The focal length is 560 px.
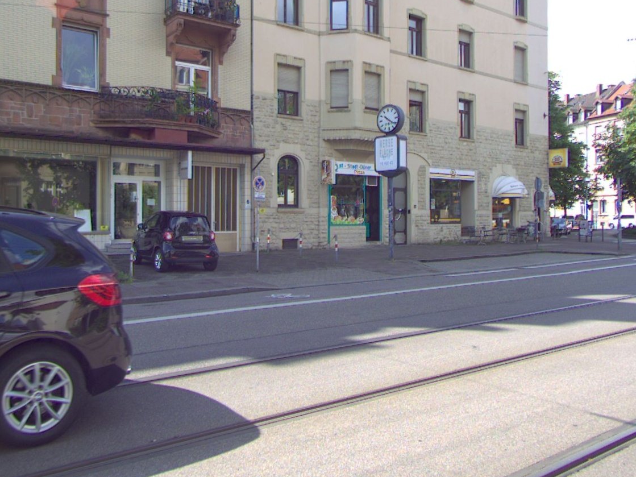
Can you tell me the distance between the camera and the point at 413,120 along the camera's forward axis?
30005mm

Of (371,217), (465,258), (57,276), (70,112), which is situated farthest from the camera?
(371,217)

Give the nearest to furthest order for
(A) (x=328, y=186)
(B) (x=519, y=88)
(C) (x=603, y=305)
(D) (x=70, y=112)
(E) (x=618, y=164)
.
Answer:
1. (C) (x=603, y=305)
2. (D) (x=70, y=112)
3. (A) (x=328, y=186)
4. (B) (x=519, y=88)
5. (E) (x=618, y=164)

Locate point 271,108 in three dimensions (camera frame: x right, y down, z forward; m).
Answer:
(-1.80, -4.83, 21.33)

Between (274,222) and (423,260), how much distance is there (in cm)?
581

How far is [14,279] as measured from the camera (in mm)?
3487

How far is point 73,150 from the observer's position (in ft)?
55.4

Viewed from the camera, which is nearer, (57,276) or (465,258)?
(57,276)

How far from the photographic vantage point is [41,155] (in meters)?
17.4

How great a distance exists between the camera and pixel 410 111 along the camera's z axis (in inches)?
1177

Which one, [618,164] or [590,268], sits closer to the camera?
[590,268]

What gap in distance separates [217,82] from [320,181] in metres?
5.88

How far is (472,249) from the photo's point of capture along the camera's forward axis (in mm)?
22937

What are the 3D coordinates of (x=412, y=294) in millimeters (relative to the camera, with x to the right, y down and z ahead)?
(1792, 1018, 11207)

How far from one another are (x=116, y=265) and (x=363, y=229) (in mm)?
21857

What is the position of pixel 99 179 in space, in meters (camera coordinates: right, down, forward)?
(-6.99, -1.77, 17.12)

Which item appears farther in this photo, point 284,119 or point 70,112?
point 284,119

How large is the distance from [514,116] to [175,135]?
2216 centimetres

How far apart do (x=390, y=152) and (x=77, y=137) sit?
10.2m

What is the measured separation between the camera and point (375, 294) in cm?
1108

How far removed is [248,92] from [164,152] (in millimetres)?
4221

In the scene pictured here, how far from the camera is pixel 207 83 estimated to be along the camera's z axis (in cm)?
1970

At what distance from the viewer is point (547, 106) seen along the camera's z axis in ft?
136
